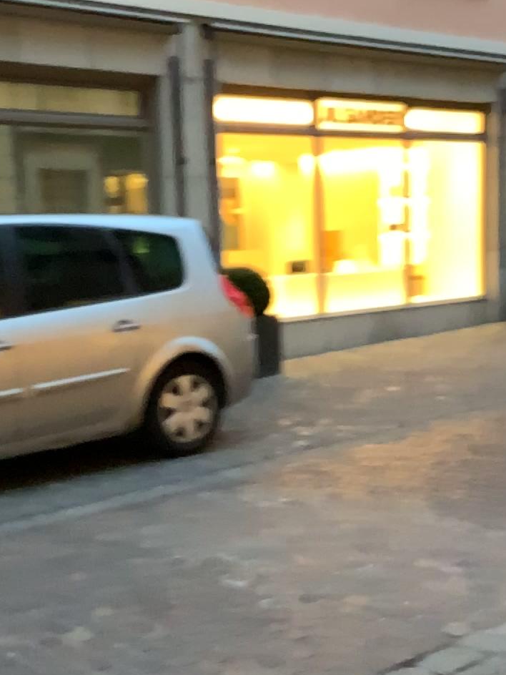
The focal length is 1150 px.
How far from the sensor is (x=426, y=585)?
4.43 m

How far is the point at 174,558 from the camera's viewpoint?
15.8 ft

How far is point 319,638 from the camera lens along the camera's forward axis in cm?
391

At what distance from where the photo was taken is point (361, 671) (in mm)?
3623

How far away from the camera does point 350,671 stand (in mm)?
3626
